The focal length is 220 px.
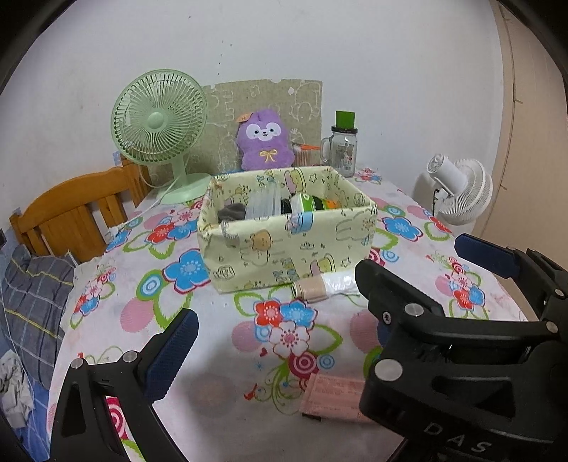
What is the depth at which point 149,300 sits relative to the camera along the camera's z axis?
0.817ft

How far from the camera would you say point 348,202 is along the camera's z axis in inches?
11.11

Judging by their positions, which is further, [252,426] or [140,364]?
[252,426]

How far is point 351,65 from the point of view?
19.12 inches

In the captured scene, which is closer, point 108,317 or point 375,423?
point 375,423

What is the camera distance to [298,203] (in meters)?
0.287

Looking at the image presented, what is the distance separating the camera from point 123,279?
0.275m

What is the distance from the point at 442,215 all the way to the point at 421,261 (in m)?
0.573

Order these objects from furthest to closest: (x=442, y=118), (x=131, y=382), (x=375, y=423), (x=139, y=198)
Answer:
(x=442, y=118) → (x=139, y=198) → (x=375, y=423) → (x=131, y=382)

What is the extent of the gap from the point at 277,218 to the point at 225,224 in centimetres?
4.9

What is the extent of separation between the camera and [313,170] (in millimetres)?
339

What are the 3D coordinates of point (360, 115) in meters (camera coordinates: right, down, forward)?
(0.246, -0.443, 0.598)

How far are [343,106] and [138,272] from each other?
70.4 cm

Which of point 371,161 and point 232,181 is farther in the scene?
point 371,161

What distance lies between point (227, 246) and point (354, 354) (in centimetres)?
16.7

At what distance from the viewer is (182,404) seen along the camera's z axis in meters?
0.149

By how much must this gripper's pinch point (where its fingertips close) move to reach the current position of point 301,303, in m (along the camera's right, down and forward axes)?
(0.018, 0.029, 0.118)

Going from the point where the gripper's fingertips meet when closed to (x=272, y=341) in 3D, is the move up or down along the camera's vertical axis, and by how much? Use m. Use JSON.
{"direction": "down", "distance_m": 0.061}

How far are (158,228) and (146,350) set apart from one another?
0.390 m

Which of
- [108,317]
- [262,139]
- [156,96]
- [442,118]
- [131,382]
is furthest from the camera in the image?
[442,118]

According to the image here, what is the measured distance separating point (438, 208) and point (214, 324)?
2.787 ft

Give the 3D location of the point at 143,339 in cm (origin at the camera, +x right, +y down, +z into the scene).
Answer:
(-16.9, 10.7, 20.1)

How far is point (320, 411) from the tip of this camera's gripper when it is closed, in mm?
105

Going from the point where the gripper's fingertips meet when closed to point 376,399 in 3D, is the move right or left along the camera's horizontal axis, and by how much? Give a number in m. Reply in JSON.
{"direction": "right", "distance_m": 0.025}

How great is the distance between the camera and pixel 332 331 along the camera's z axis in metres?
0.217

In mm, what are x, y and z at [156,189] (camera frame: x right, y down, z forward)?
(-409, -187, 581)

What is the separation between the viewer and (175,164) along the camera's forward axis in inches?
18.77
